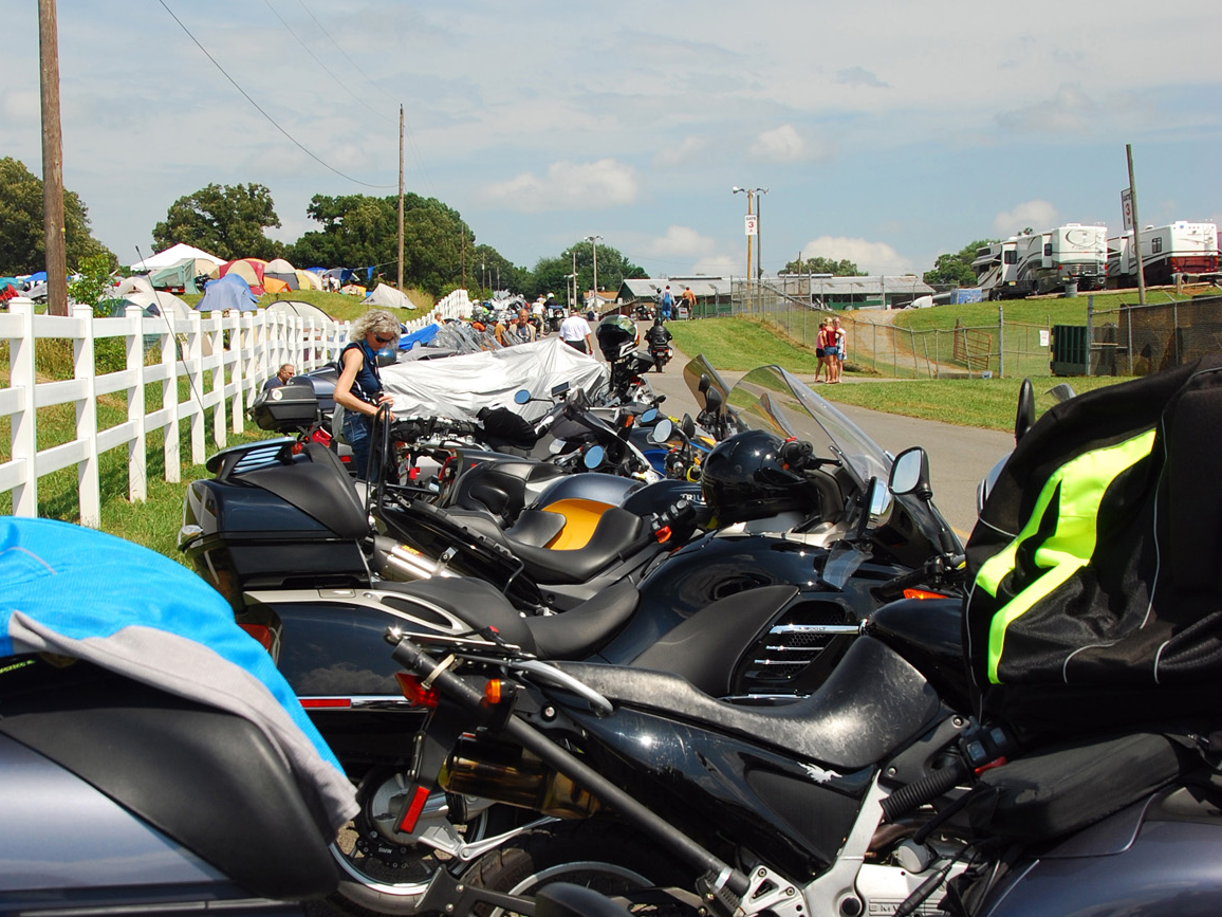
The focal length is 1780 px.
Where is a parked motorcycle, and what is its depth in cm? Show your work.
Position in the image: (639, 619)
Edge pixels: (287, 674), (936, 516)
Size in pixels = √((936 - 287)² + (674 - 516)²) = 668 px
Real size ≈ 161.0 cm
Depth = focal length × real size / size in pixels = 1780 × 161.0 / 668 = 429.0 cm
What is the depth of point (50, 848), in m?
1.943
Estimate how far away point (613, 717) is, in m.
3.269
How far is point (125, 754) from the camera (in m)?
1.982
